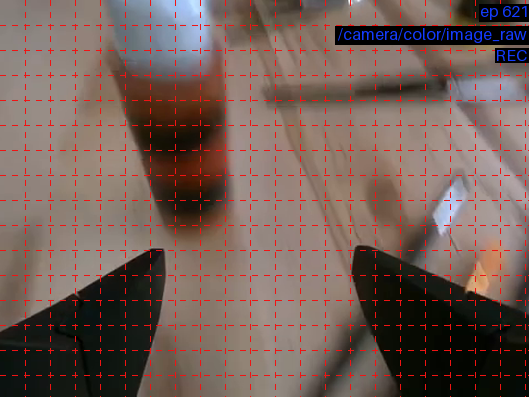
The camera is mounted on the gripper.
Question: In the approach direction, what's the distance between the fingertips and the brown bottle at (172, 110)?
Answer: Still 9 millimeters.

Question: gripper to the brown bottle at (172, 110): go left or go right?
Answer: It's left for the brown bottle at (172, 110).

